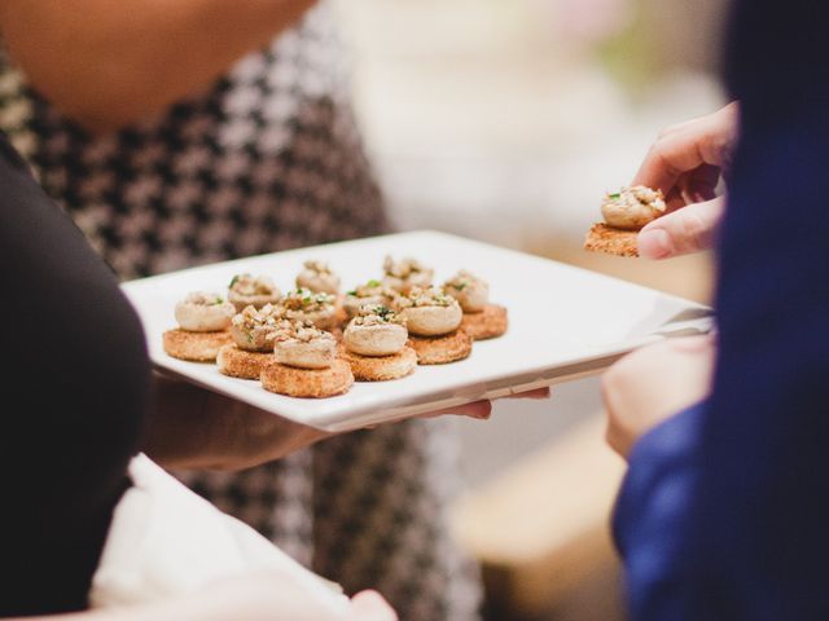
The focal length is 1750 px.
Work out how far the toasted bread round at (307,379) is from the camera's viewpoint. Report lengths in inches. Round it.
approximately 32 in
